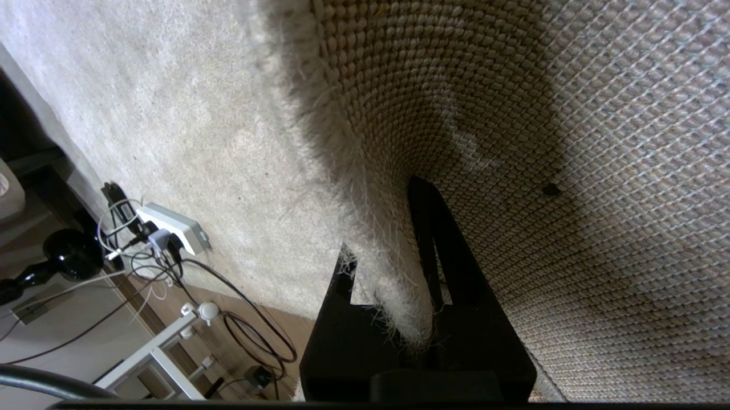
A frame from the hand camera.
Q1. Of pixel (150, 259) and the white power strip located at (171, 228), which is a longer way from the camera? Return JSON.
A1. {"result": "pixel (150, 259)"}

